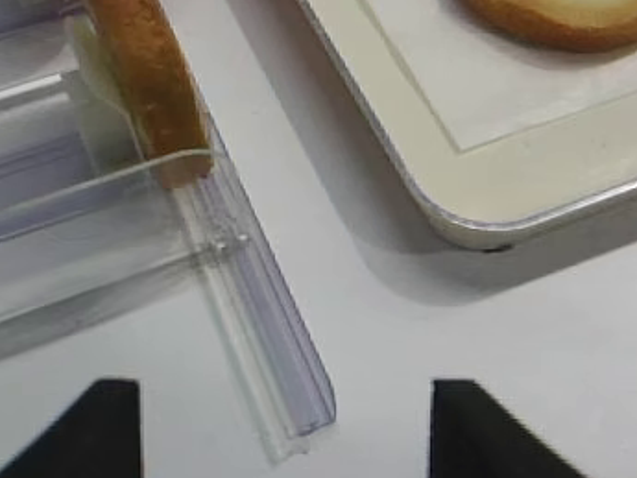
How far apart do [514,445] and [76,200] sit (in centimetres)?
27.3

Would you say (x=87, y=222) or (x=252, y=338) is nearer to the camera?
(x=252, y=338)

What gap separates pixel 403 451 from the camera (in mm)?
289

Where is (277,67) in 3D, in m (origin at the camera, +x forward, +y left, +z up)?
(0.379, 0.017, 0.072)

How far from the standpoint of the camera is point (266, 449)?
0.290 m

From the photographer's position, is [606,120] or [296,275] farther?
[606,120]

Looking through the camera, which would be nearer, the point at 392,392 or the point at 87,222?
the point at 392,392

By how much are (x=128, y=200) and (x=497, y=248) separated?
5.46 inches

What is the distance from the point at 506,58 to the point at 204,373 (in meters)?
0.181

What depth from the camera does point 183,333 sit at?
31.3cm

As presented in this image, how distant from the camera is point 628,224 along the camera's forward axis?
13.08 inches

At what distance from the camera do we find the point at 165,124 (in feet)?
0.915

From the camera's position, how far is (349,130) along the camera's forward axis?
1.180 ft

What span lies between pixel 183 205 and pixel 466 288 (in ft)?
0.358

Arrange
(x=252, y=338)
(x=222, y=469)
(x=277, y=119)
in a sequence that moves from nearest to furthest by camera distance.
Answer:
(x=222, y=469)
(x=252, y=338)
(x=277, y=119)

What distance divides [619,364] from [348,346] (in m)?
0.089

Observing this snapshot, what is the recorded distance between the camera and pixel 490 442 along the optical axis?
9.8cm

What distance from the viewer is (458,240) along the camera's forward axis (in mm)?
321

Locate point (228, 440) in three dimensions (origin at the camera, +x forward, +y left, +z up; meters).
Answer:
(0.292, 0.029, -0.065)

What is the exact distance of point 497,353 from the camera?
1.006 feet

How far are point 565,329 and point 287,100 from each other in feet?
0.467

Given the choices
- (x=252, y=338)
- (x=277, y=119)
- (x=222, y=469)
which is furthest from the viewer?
(x=277, y=119)

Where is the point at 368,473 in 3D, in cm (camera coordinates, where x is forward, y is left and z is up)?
(28.5, -1.6, -7.4)
